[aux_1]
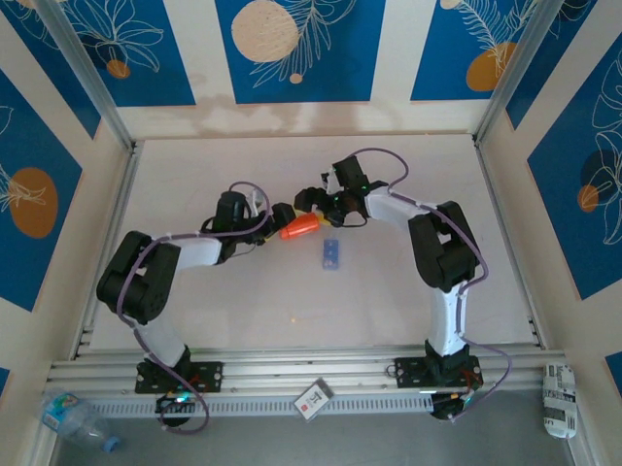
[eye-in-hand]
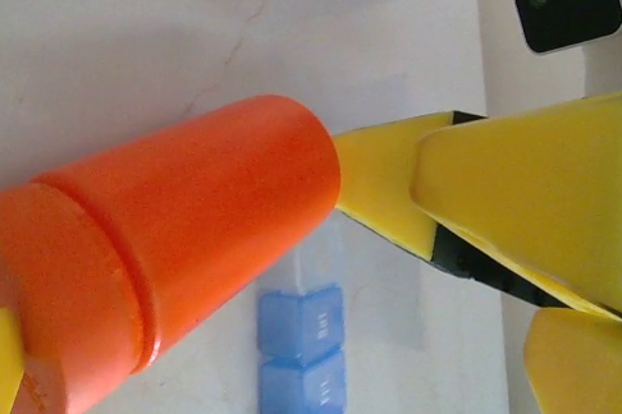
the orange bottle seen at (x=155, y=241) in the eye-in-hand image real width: 48 mm
